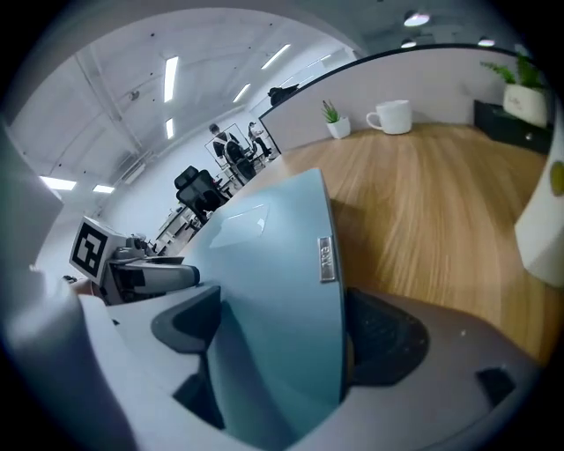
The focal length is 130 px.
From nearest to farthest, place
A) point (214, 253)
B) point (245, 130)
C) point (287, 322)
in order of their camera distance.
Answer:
point (287, 322)
point (214, 253)
point (245, 130)

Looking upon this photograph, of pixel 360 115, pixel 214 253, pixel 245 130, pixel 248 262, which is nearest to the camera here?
pixel 248 262

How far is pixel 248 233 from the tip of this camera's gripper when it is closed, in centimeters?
5.1

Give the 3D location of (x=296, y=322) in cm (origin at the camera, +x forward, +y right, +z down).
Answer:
(5.8, 0.8, 5.1)

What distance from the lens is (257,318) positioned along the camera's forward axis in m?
0.07

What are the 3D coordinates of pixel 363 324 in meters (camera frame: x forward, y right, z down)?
(0.051, 0.041, 0.052)

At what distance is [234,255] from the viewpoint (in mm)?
113

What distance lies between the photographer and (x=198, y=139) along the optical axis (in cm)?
422.6

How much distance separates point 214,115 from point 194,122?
2.839ft

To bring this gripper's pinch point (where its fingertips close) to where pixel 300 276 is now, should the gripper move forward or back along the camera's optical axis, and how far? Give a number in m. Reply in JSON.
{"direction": "back", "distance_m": 0.030}

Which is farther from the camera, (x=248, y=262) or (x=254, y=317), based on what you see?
(x=248, y=262)

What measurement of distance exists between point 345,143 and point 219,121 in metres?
6.09

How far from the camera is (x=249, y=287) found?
0.282 feet

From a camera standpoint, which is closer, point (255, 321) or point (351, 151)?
point (255, 321)

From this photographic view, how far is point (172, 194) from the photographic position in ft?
13.36

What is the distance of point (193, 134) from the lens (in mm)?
4057

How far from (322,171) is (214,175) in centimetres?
555.1

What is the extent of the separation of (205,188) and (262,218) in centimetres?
171.2

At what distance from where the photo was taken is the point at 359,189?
204mm

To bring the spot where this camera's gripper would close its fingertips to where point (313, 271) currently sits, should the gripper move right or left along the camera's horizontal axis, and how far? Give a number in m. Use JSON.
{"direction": "right", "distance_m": 0.026}

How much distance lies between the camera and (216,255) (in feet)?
0.41

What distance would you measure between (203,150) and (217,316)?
19.880 feet

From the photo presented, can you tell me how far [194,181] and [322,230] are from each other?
1850 millimetres

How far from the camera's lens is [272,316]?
2.55 inches

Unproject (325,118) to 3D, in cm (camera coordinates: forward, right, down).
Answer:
(45.2, 18.2, -43.0)

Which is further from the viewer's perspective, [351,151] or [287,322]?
[351,151]

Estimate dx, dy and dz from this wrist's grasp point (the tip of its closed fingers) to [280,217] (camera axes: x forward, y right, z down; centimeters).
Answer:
(1.3, 0.6, -5.8)
